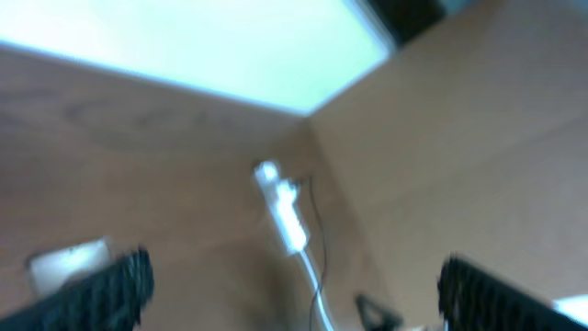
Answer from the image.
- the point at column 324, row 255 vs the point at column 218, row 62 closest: The point at column 218, row 62.
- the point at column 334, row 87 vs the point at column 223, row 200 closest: The point at column 223, row 200.
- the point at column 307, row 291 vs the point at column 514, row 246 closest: The point at column 307, row 291.
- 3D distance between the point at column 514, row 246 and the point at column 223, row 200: 29.8 inches.
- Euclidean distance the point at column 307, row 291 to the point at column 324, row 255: 5.5 inches.
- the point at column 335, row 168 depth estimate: 41.4 inches.
